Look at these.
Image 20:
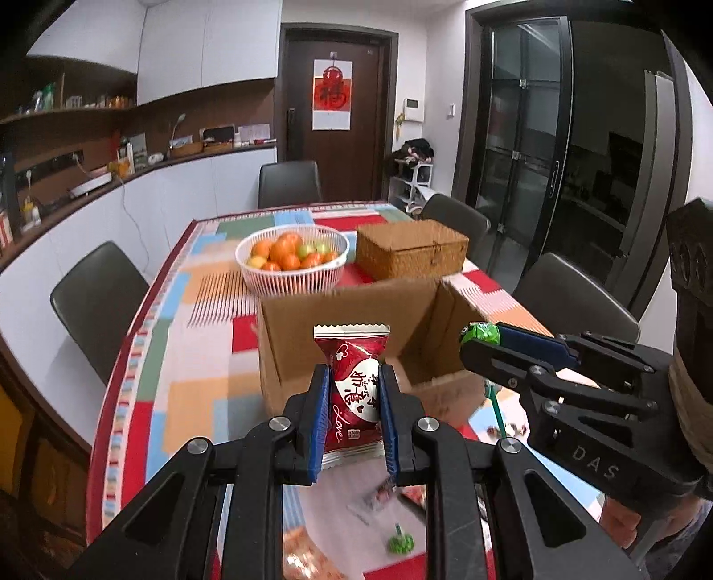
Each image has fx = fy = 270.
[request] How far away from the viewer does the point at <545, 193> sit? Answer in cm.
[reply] ~112.2cm
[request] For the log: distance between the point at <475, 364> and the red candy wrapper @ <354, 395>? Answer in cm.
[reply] ~7.0cm
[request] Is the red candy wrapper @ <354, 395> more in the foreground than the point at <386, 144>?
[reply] Yep
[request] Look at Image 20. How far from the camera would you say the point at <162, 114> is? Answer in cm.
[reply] ~129.9cm
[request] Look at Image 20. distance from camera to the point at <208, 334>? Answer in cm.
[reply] ~44.3cm
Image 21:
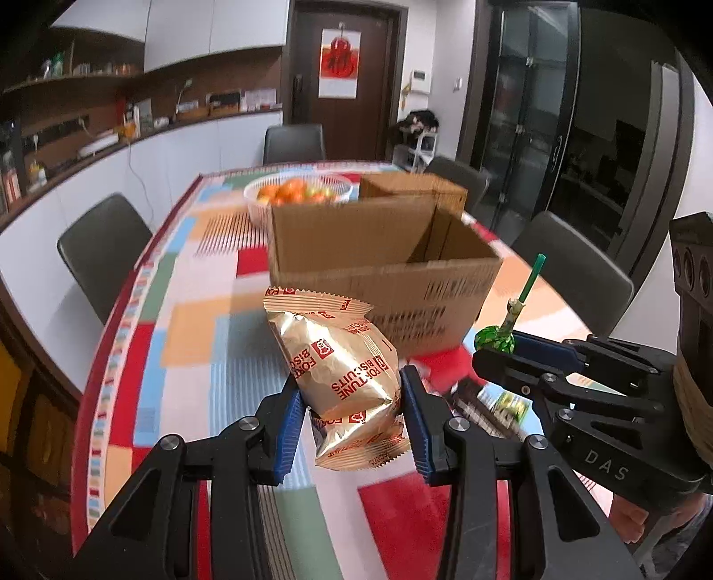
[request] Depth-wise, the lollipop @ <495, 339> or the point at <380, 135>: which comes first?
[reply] The lollipop @ <495, 339>
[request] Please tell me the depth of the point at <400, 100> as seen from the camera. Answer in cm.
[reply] ~182.3cm
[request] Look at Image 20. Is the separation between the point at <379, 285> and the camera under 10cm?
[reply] Nope
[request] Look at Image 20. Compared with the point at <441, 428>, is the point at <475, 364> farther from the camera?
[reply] Yep
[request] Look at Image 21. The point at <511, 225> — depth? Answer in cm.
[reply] ~151.8cm
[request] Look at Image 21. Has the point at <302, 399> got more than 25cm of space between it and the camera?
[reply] Nope
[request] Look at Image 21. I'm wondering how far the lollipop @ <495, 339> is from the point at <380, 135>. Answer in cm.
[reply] ~254.1cm
